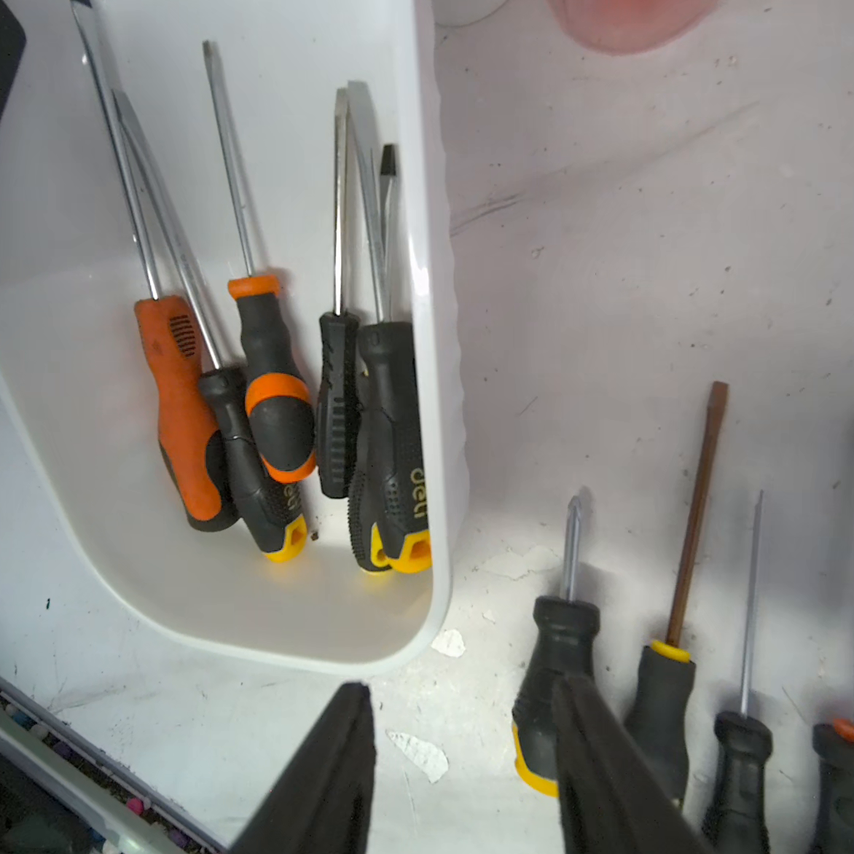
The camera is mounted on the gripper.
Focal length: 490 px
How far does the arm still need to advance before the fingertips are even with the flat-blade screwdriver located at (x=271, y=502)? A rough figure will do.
12 cm.
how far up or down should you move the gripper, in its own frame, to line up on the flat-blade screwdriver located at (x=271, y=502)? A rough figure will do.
Down 3 cm.
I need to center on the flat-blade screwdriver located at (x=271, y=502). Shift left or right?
Left.
